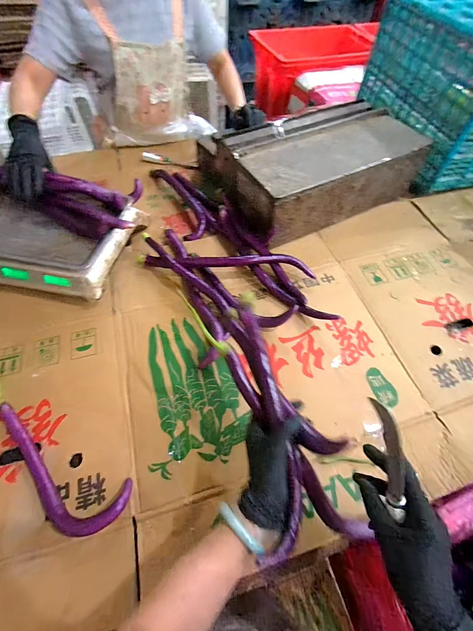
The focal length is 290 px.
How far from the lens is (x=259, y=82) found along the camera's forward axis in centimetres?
153.2

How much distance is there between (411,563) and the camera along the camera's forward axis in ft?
0.906

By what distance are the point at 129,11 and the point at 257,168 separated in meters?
0.552

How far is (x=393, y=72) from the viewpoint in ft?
2.899

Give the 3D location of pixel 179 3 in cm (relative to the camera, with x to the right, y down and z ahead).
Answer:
(-15.3, -83.9, 78.2)

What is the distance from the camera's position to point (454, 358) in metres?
0.586

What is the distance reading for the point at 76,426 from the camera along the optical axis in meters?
0.513

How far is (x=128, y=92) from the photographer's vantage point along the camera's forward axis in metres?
0.846

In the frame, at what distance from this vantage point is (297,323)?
24.47 inches

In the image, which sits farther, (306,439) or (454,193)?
(454,193)

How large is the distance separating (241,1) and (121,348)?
2.587m

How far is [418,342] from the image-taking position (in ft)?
2.004

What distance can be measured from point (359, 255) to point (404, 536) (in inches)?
23.72

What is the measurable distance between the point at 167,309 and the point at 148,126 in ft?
2.215

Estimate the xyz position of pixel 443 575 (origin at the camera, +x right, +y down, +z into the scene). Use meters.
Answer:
(0.190, 0.239, 0.267)

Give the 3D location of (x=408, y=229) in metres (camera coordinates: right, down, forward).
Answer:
(0.473, -0.236, 0.800)

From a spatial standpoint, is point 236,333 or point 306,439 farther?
point 236,333

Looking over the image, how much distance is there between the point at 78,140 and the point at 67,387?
1790 mm

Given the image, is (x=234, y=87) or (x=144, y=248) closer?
(x=144, y=248)

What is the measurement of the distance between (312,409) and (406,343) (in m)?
0.258

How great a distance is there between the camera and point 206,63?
930 millimetres

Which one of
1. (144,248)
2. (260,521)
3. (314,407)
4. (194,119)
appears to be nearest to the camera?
(260,521)

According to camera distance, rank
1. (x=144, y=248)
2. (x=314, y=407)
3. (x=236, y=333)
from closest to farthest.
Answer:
(x=236, y=333)
(x=314, y=407)
(x=144, y=248)
